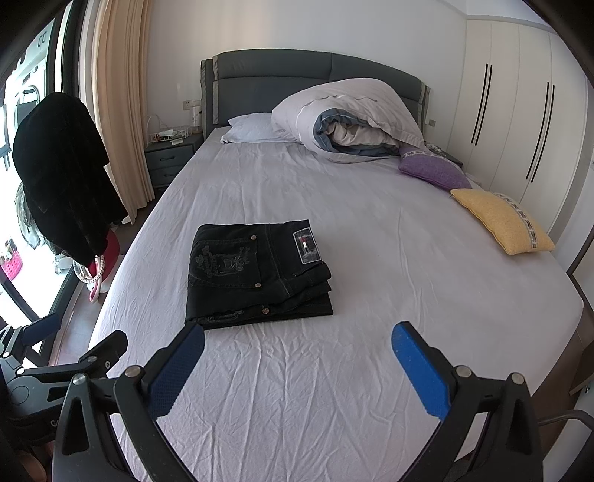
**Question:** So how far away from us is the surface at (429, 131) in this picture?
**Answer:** 204 cm.

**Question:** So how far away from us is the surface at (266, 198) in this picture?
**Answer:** 74 cm.

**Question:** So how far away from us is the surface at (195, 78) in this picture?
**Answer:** 147 cm.

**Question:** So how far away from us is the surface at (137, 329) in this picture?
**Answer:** 35 cm.

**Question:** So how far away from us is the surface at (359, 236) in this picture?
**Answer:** 60 cm.

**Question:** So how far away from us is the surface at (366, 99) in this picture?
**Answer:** 102 cm.

